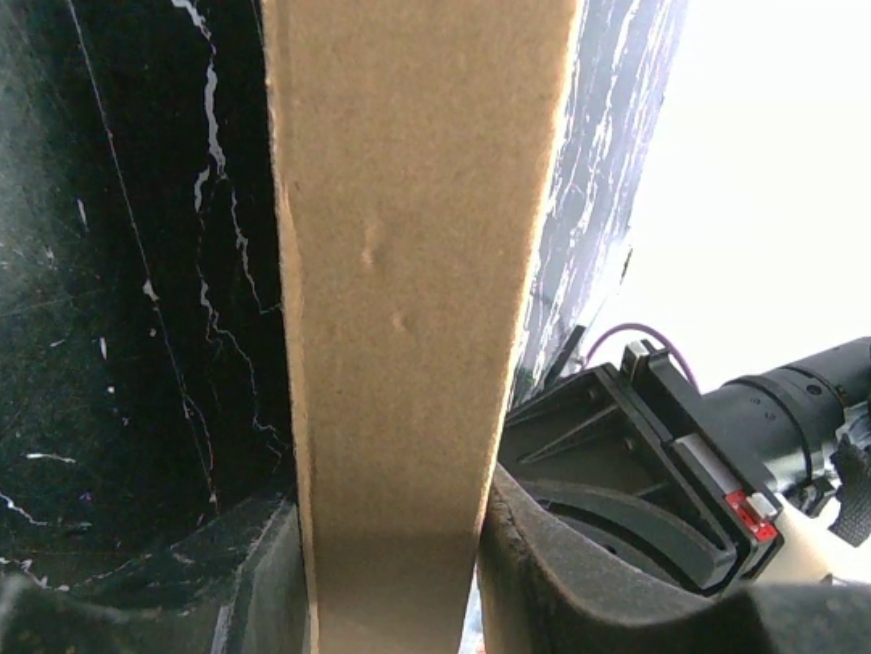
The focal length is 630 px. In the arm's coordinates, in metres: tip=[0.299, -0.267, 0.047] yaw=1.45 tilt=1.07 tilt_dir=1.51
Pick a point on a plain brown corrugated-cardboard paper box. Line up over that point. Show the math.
Plain brown corrugated-cardboard paper box: at (417, 111)
Going straight down, the gripper lands at: (275, 415)
Offset right in the picture ≈ -0.014 m, after correcting for the viewing angle (in raw pixels, the point is right of the landing spot)
Offset up in the picture ≈ 0.092 m
Picture right, in the arm's axes = (cos(yaw), sin(yaw)) = (cos(1.45), sin(1.45)) = (0.121, 0.993)
Picture up, in the arm's axes = (-sin(yaw), cos(yaw)) = (-0.993, 0.121)
Move = offset right × picture right + offset up × picture up = -0.014 × (0.121, 0.993) + 0.092 × (-0.993, 0.121) = (-0.093, -0.003) m
New position = tip + move = (0.299, -0.267) + (-0.093, -0.003) = (0.206, -0.270) m
Distance to move = √((-0.093)² + (-0.003)²) = 0.093 m
Lined up already (within 0.02 m)? 0.093 ≥ 0.02, so no
